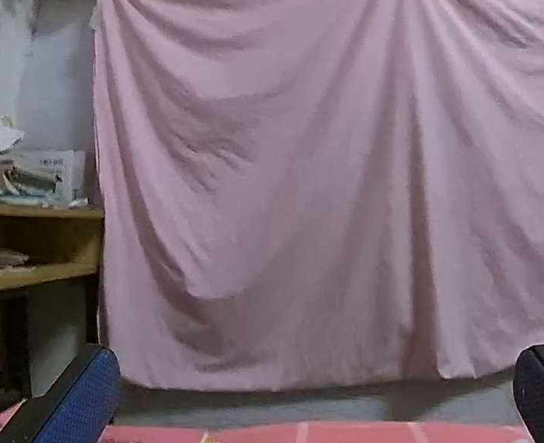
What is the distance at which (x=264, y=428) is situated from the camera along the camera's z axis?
43.2cm

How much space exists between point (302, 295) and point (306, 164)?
1.027 feet

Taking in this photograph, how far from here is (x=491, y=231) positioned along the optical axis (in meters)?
1.04

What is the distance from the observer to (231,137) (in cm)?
112.5

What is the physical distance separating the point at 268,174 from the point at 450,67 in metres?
0.52

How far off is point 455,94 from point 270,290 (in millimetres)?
655

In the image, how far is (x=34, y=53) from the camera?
1.24 meters

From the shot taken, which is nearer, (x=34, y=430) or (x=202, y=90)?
(x=34, y=430)

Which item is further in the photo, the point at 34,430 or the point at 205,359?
the point at 205,359

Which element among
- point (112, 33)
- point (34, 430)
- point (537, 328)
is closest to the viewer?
point (34, 430)

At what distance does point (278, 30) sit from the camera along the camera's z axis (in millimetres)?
1119

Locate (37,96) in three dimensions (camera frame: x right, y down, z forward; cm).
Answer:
(-69.7, -36.2, 122.4)

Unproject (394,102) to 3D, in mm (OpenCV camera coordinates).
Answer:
(292, -287, 1075)

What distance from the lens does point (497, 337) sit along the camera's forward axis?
3.393 ft

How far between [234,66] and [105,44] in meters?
0.36

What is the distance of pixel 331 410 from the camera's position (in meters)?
1.11

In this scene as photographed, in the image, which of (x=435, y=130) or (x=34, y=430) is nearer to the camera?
(x=34, y=430)

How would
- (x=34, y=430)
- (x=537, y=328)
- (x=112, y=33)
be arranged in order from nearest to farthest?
(x=34, y=430) → (x=537, y=328) → (x=112, y=33)

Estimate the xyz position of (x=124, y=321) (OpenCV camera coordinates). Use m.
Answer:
(-0.362, 0.244, 1.093)

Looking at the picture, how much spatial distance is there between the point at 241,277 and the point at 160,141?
39.2 centimetres

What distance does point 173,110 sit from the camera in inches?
44.53

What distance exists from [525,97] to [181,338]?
1.06 meters

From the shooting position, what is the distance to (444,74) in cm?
105.7
